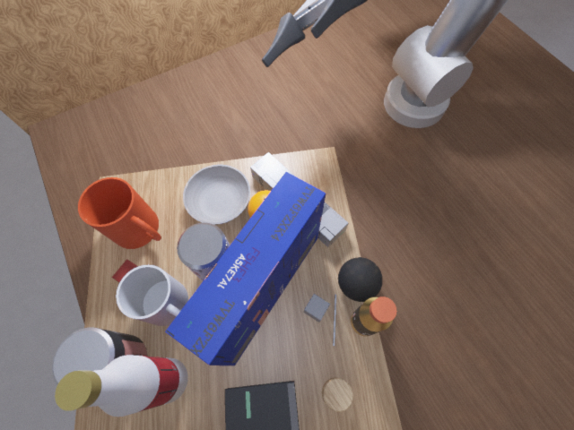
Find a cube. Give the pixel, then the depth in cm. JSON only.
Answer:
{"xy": [317, 307], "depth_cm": 50.5}

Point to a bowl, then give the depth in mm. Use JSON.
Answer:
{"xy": [216, 193], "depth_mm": 615}

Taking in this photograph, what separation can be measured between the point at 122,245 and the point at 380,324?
425 millimetres

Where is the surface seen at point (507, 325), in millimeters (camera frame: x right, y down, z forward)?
(336, 169, 517)

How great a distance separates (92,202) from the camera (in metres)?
0.531

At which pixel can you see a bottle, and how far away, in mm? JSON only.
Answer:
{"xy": [124, 385], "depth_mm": 335}

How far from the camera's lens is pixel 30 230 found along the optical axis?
59.07 inches

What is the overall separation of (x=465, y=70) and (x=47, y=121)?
0.805m

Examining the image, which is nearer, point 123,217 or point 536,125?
point 123,217

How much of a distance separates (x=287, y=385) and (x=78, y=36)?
680 mm

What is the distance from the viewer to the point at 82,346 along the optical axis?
41.2cm

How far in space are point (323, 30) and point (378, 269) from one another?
0.326 metres

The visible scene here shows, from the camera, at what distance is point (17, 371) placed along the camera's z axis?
1.267m

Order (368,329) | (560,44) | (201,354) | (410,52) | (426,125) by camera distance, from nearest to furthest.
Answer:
(201,354)
(368,329)
(410,52)
(426,125)
(560,44)

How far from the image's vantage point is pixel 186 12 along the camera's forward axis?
0.666 metres

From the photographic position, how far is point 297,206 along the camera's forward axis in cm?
42.0

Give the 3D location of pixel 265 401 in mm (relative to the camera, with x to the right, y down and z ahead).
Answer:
(-30, 251, 455)

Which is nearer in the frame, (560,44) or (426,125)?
(426,125)

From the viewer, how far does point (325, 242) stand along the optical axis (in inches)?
22.24

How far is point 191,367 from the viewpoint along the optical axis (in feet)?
1.643
